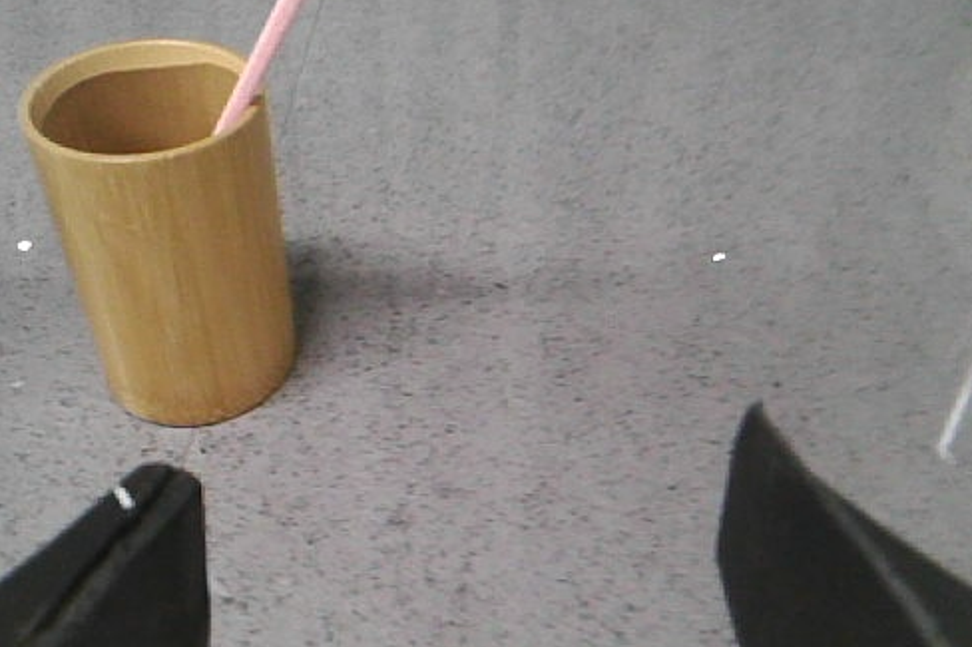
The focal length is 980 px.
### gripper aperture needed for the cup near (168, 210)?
76 mm

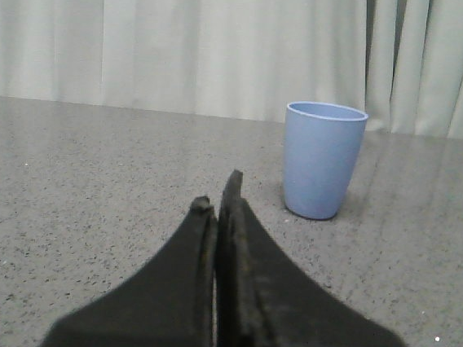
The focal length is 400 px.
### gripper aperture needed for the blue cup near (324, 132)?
67 mm

